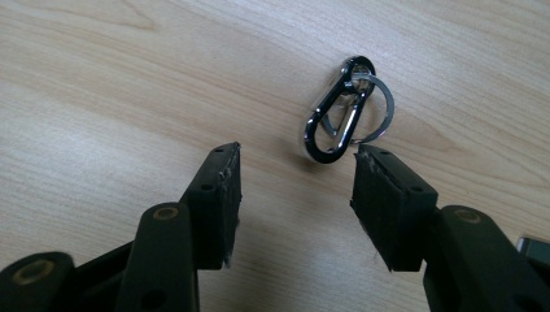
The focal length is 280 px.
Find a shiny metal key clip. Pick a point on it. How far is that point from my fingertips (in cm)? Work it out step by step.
Where the fingertips would meet: at (296, 172), depth ≈ 11.2 cm
Shiny metal key clip: at (354, 85), depth ≈ 11.8 cm
Forward = object depth - fingertip depth = 11.8 - 11.2 = 0.6 cm
Right of the fingertips ≈ 2.5 cm
Down from the fingertips ≈ -3.6 cm
Distance = sqrt(forward^2 + right^2 + down^2) = sqrt(0.6^2 + 2.5^2 + (-3.6)^2) = 4.4 cm
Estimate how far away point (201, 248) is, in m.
0.074
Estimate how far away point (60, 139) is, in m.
0.119
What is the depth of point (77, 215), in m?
0.121
